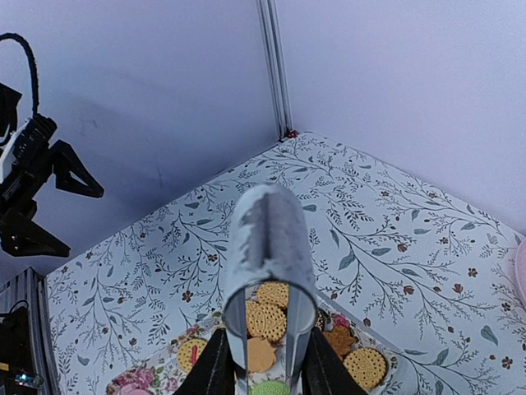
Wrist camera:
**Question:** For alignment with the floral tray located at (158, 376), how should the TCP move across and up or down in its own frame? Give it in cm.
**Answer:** Shift 13.1 cm to the left and 23.1 cm down.

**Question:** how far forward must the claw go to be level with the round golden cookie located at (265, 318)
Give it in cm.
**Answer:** 15.4 cm more.

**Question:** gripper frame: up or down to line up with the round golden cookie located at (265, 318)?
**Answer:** Move down.

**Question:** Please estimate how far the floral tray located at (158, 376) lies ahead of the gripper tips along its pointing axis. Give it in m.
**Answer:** 0.096 m forward.

